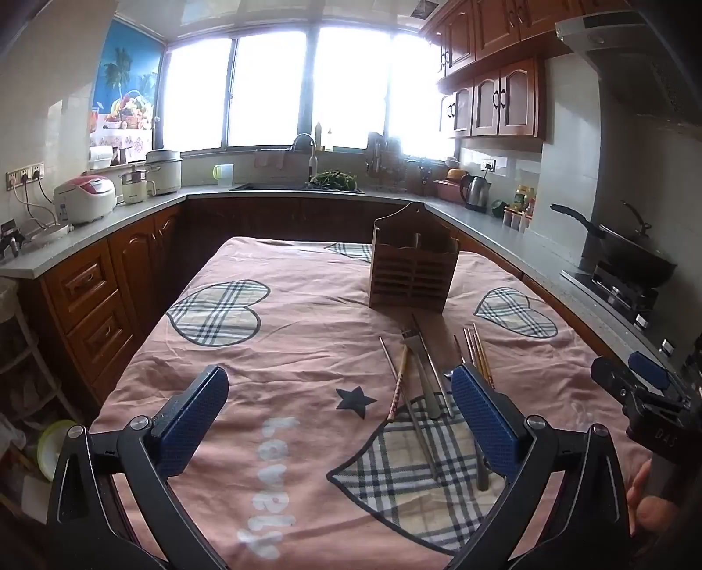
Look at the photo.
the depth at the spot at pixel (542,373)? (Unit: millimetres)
305 millimetres
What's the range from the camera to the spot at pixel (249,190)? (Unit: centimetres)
143 centimetres
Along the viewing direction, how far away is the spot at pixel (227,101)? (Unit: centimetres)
172 centimetres
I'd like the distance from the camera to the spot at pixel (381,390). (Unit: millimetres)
299 millimetres
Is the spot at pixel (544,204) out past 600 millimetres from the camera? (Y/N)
Y
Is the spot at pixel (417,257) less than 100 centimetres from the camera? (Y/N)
Y
